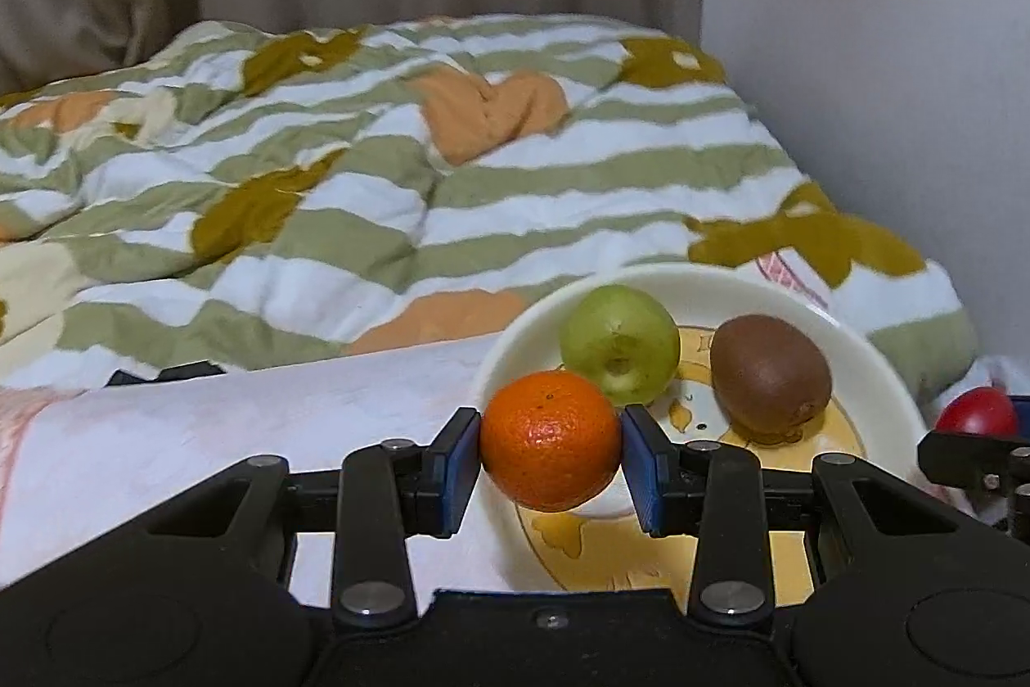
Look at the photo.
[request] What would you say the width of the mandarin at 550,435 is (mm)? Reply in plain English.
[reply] The estimated width of the mandarin at 550,435 is 33 millimetres.
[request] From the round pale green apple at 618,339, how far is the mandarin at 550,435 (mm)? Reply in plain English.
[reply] The 3D distance between the round pale green apple at 618,339 and the mandarin at 550,435 comes to 114 millimetres.
